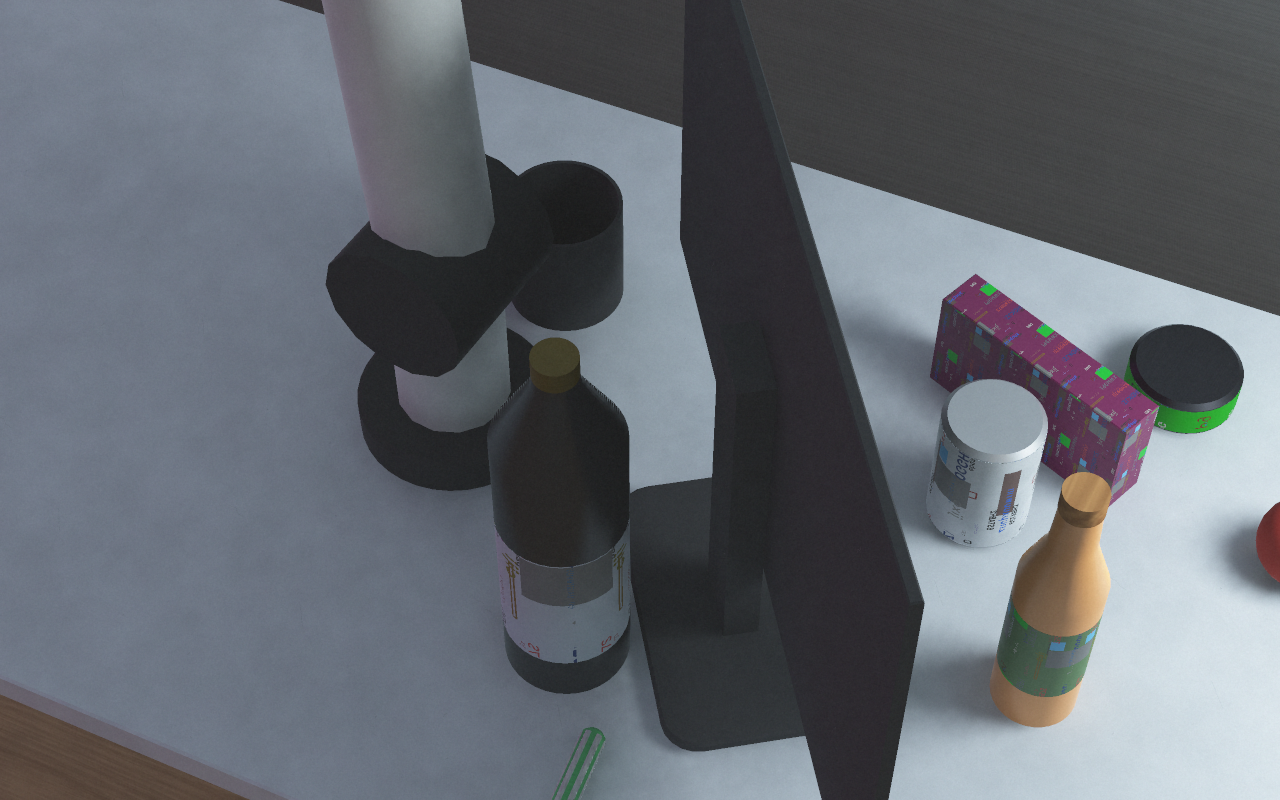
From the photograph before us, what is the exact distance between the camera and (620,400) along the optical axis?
1682mm

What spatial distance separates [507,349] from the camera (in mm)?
1604

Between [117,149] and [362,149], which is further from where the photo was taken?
[117,149]

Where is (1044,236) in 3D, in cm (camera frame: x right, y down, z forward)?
(38.0, -15.3, 207.8)

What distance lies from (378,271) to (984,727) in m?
0.513

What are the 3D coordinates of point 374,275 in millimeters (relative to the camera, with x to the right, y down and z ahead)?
(-177, -83, 1478)

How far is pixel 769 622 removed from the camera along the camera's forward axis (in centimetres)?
154.7

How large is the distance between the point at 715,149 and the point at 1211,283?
0.753 metres

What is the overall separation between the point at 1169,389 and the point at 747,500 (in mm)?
403

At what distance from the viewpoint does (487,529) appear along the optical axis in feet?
5.275

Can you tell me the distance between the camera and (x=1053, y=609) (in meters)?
1.397

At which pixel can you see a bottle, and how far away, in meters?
(562, 524), 1.364 meters

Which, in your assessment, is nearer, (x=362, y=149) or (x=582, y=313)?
(x=362, y=149)

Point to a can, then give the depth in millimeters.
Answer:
[1186,376], 1652 millimeters

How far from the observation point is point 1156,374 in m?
1.653

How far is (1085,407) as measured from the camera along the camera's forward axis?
1565 millimetres

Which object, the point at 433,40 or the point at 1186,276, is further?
the point at 1186,276

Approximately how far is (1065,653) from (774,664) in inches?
8.10

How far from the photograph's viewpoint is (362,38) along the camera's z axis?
1332 mm
